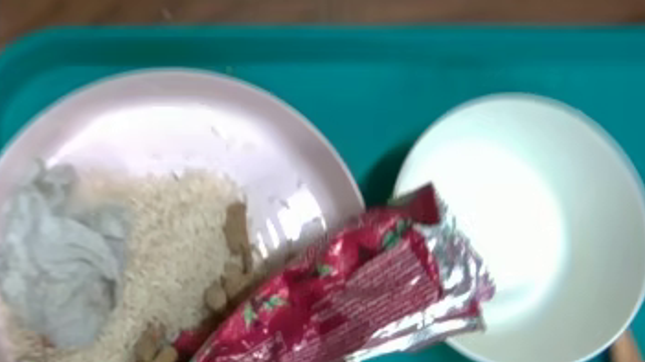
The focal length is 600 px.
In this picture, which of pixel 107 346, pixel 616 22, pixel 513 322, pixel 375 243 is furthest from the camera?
pixel 616 22

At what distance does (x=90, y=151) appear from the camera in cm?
27.4

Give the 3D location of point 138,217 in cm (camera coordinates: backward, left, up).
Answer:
(-27.1, 8.7, -1.7)

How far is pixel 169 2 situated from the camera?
12.04 inches

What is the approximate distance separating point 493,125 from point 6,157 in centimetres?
22.6

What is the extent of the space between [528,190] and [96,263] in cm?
21.5

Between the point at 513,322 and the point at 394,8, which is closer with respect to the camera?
the point at 513,322

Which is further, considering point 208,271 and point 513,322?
point 513,322

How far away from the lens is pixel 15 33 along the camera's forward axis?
284 mm

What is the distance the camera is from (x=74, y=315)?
0.221 meters

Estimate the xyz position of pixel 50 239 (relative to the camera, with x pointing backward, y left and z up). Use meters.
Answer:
(-0.214, 0.103, -0.022)

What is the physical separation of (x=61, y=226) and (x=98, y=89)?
78mm

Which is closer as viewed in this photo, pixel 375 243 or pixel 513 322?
pixel 375 243

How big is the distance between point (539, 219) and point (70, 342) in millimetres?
233

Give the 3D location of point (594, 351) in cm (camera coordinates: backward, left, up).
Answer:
(-27.2, -11.6, -7.4)

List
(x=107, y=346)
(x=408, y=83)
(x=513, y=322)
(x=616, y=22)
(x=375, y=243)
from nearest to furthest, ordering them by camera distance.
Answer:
(x=375, y=243) < (x=107, y=346) < (x=513, y=322) < (x=408, y=83) < (x=616, y=22)

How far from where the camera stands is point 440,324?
23.7 cm

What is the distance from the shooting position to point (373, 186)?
310 millimetres

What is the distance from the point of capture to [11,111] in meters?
0.273

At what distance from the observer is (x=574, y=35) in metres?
0.337

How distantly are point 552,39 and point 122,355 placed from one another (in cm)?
27.2

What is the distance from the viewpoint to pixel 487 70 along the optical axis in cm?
33.6

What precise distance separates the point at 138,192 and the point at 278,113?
7.7 centimetres
